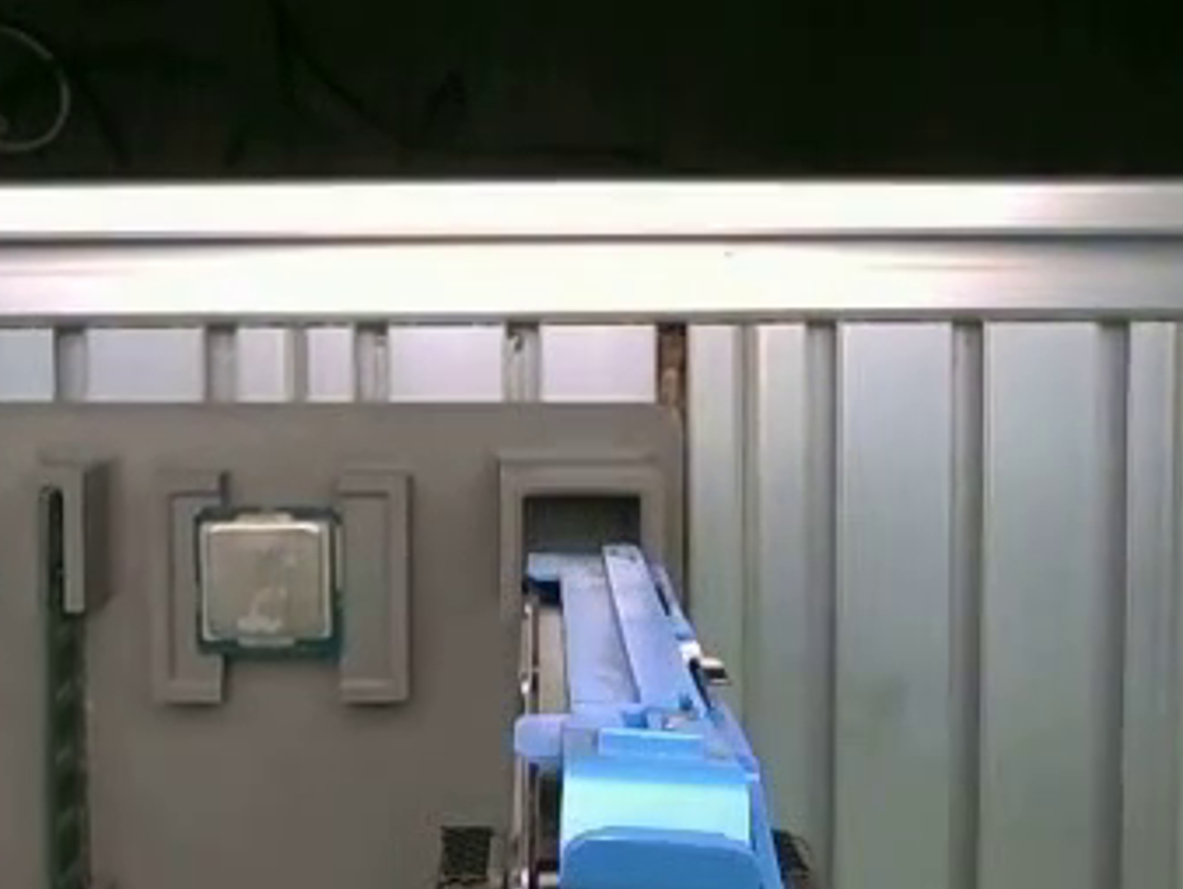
Query: Looking at the picture, what's the actual width of the processor chip at pixel [264, 561] (metres)?
Result: Probably around 0.033 metres.
